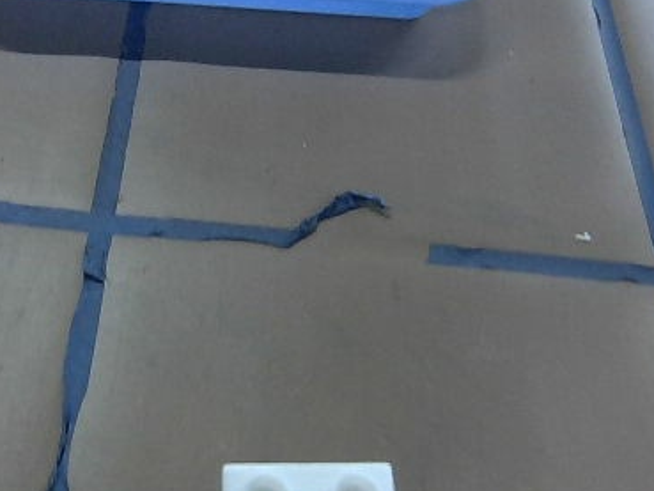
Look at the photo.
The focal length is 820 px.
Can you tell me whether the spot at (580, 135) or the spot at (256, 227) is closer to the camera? spot at (256, 227)
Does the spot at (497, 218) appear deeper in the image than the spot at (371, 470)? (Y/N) Y
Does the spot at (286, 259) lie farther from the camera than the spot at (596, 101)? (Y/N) N
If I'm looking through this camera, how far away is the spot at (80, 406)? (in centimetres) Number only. 28.3
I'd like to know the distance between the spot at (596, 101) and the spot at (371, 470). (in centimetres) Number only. 30.4
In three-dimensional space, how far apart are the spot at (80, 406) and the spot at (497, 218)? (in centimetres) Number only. 18.9
